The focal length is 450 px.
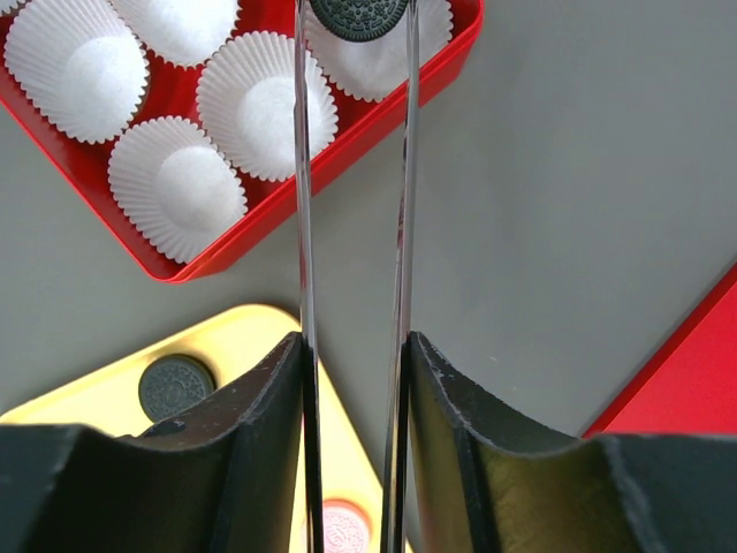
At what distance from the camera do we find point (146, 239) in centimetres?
23.9

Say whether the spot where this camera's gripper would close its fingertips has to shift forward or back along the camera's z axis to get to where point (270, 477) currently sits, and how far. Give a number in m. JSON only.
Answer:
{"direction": "back", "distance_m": 0.066}

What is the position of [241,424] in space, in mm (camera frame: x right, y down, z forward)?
(-21, 24, 74)

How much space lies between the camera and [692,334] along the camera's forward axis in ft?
0.874

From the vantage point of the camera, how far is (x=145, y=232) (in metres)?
0.240

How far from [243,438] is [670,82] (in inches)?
11.88

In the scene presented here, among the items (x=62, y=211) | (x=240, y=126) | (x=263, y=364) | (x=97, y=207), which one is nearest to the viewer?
(x=263, y=364)

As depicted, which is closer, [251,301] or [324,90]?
[324,90]

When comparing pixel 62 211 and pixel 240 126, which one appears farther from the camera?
pixel 62 211

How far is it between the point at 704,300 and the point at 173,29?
34.0 cm

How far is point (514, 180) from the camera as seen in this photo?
0.263m

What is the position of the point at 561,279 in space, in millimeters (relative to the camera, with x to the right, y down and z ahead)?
(115, -1, 269)

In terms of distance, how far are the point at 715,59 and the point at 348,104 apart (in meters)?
0.211

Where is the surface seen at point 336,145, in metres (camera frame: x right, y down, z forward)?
(-0.015, -0.062, 0.207)

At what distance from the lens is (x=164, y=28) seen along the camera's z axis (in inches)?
9.34

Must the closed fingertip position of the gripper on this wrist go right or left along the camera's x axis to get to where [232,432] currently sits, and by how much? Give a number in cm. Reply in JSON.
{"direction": "left", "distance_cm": 1.7}

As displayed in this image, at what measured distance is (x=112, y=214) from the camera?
22.1 cm

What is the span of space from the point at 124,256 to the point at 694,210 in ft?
1.122

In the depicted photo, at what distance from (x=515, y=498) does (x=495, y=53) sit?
0.262 m

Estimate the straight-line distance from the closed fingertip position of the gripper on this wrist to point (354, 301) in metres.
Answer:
0.124

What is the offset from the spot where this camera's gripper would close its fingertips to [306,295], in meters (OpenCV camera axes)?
(-0.033, -0.011, 0.122)

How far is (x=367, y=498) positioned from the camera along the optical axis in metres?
0.283

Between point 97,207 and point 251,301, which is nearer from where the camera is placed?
point 97,207

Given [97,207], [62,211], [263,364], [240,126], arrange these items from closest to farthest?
[263,364] → [97,207] → [240,126] → [62,211]

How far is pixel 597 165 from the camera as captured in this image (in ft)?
0.857

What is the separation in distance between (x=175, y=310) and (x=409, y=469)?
0.576ft

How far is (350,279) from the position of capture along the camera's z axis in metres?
0.271
